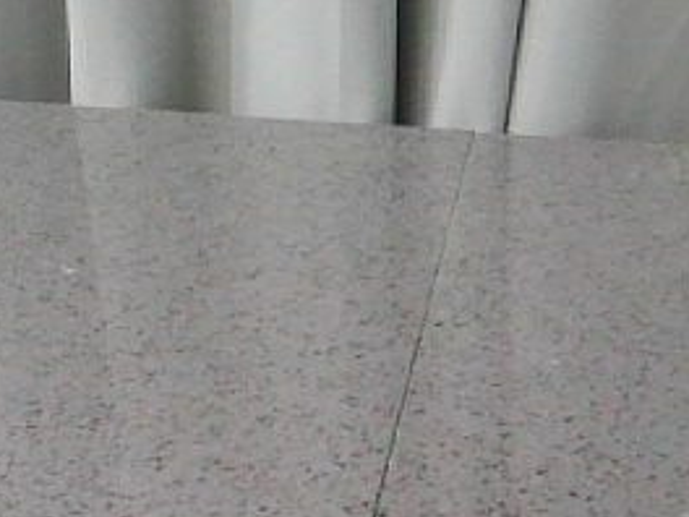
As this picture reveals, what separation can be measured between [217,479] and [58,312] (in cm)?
13.3

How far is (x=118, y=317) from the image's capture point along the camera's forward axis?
51.1cm

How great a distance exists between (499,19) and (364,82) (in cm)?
7.8

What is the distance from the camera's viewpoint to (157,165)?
651 millimetres

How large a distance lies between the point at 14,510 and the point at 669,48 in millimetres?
445

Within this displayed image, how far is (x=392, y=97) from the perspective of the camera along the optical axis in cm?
71.5

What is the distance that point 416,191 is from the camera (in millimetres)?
625

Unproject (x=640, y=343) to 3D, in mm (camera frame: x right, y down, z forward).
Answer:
(112, 33, 501)

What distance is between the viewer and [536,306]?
526mm

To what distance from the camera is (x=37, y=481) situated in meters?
0.412

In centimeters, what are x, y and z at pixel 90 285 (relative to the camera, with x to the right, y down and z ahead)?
(-10.7, 1.1, 53.5)

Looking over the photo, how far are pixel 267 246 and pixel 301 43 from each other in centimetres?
17.1

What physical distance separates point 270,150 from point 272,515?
0.304m

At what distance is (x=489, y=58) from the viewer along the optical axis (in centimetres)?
68.6

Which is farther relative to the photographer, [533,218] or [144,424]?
[533,218]

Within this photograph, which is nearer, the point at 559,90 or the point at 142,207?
the point at 142,207

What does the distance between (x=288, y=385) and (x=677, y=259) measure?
0.637 ft

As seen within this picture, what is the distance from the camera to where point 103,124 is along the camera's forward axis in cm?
70.3

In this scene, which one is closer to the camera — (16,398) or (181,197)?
(16,398)

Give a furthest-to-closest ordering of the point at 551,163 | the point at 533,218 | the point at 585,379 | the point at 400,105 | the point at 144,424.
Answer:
the point at 400,105
the point at 551,163
the point at 533,218
the point at 585,379
the point at 144,424

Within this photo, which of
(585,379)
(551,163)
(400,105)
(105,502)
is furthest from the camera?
(400,105)

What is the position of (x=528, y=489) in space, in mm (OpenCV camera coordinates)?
(58, 74, 416)

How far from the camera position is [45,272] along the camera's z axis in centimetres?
54.5
